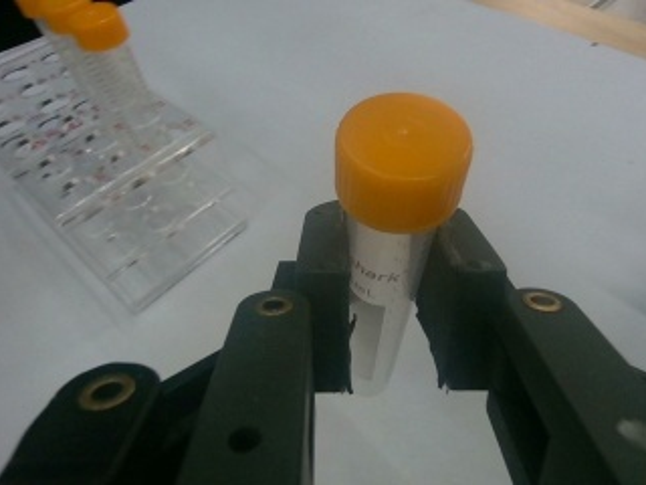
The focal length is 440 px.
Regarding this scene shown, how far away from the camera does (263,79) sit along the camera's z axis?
1.186 ft

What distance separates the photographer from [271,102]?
0.343 metres

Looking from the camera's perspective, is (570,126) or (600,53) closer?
(570,126)

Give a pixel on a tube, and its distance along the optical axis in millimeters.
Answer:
(390,251), 68 millimeters

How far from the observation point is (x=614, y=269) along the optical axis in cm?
22.3

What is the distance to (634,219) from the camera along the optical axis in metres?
0.241

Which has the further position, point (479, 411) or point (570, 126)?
point (570, 126)

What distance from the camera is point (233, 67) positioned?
0.377 metres

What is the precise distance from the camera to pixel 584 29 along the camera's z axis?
0.403m

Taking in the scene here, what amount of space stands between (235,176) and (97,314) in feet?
0.382

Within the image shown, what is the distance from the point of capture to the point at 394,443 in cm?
18.6

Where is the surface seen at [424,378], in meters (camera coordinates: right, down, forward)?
(0.048, 0.063, 0.201)

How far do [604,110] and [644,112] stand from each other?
0.089 feet

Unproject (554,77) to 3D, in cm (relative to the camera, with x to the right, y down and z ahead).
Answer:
(17.9, -12.8, 32.8)

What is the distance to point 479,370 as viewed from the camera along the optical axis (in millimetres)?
78

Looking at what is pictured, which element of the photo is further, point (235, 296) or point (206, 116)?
point (206, 116)

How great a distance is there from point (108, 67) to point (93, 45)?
1.2 cm

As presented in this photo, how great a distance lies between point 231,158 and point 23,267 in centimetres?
14.0
